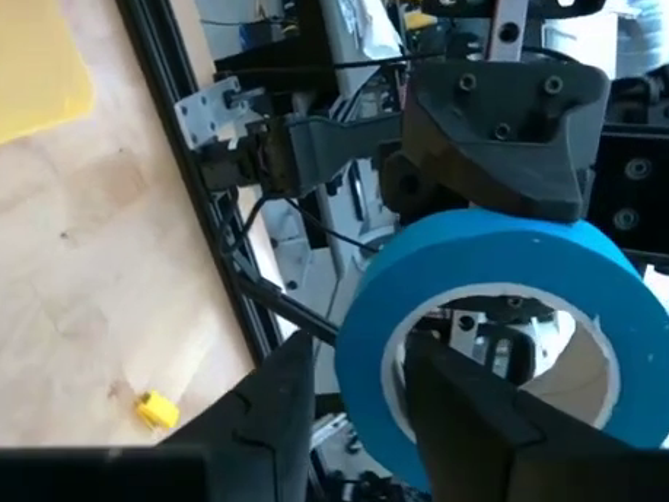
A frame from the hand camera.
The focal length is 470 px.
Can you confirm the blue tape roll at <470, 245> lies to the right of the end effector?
yes
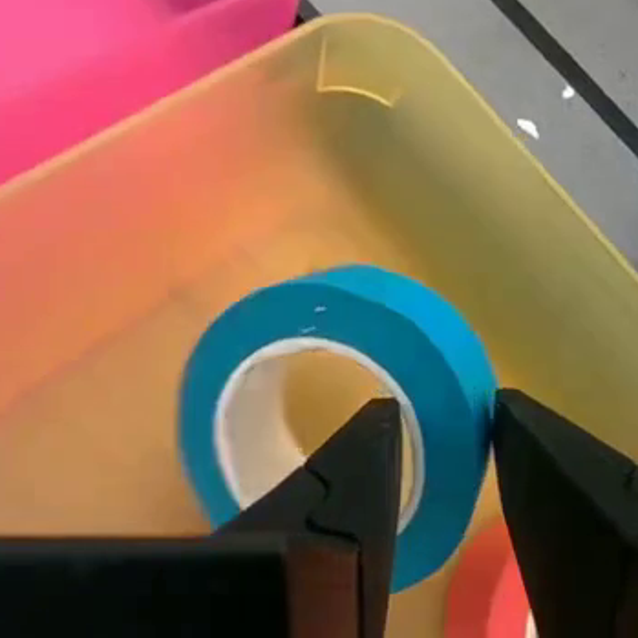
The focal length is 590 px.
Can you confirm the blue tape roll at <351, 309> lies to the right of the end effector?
no
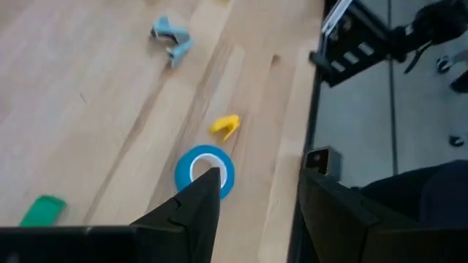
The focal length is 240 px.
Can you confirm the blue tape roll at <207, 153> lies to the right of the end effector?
no
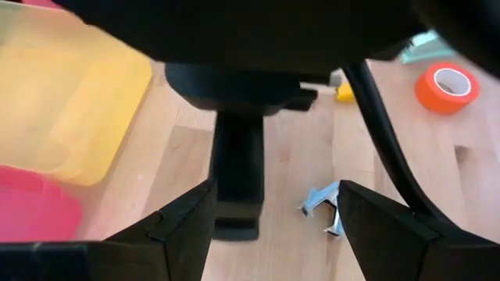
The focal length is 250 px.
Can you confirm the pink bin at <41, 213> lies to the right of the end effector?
no
